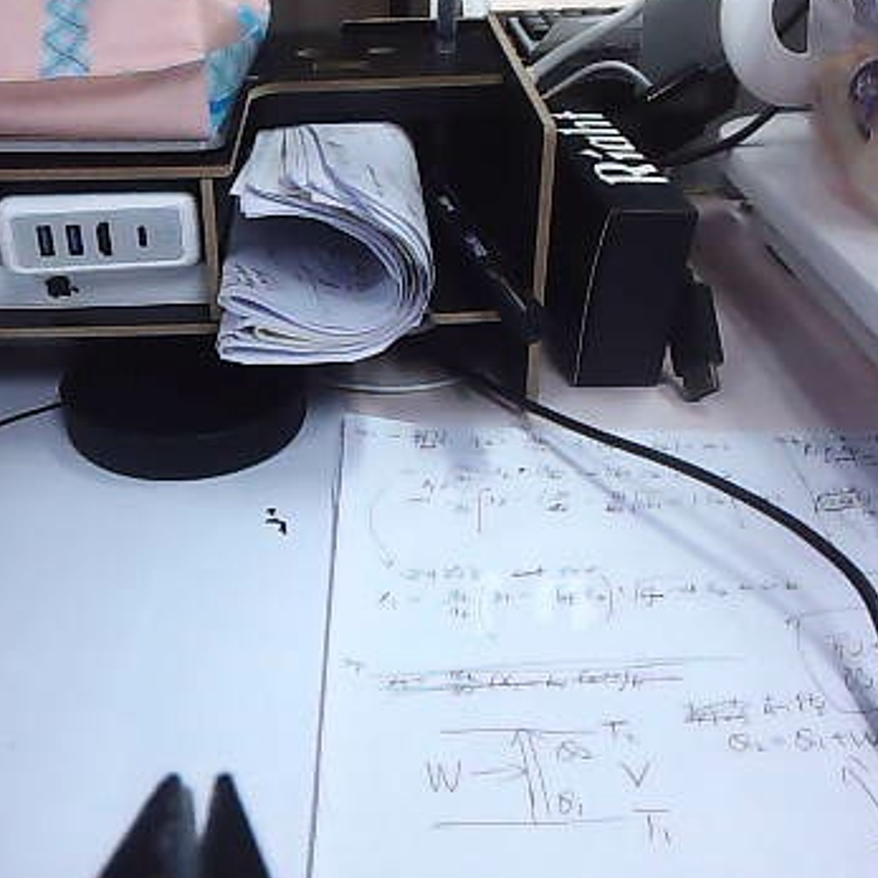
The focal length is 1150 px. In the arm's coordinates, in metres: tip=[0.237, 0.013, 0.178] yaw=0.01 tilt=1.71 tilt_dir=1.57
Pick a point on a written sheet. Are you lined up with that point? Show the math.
Written sheet: pixel (654, 679)
Spot straight below the gripper: below the picture
Offset right in the picture ≈ 0.100 m
Offset up in the picture ≈ 0.198 m
Picture right, in the arm's axes = (cos(yaw), sin(yaw)) = (cos(0.01), sin(0.01)) = (1.000, 0.010)
Picture up, in the arm's axes = (-sin(yaw), cos(yaw)) = (-0.010, 1.000)
Move = offset right × picture right + offset up × picture up = 0.100 × (1.000, 0.010) + 0.198 × (-0.010, 1.000) = (0.098, 0.199) m
New position = tip + move = (0.237, 0.013) + (0.098, 0.199) = (0.335, 0.212) m
Distance to move = √(0.098² + 0.199²) = 0.222 m
Lined up (within 0.02 m)? 0.222 ≥ 0.02, so no
